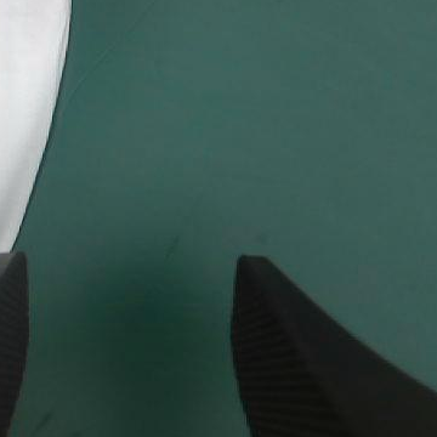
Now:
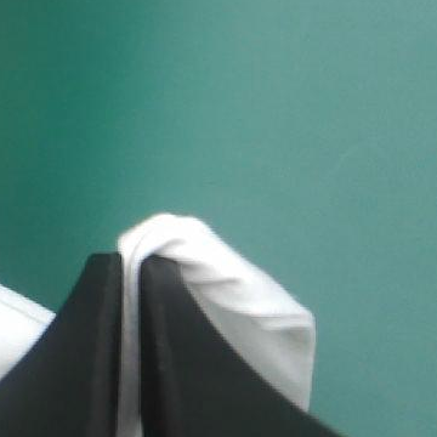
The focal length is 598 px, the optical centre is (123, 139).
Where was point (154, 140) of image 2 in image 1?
out of view
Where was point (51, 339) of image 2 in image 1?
on the gripper
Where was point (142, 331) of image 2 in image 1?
on the gripper
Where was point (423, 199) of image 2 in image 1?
out of view
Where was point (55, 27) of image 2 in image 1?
out of view
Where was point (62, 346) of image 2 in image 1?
on the gripper
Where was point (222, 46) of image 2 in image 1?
out of view
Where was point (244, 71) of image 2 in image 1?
out of view
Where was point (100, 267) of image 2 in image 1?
on the gripper
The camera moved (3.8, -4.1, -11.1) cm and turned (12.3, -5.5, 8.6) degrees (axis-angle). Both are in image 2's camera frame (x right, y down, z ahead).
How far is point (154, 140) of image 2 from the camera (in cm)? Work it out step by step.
Same point in image 1: out of view, so can't triangulate
Depth ≈ 40.4 cm
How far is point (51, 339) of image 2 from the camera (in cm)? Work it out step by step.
Same point in image 1: it moves with the camera, so can't triangulate
Depth ≈ 8.7 cm
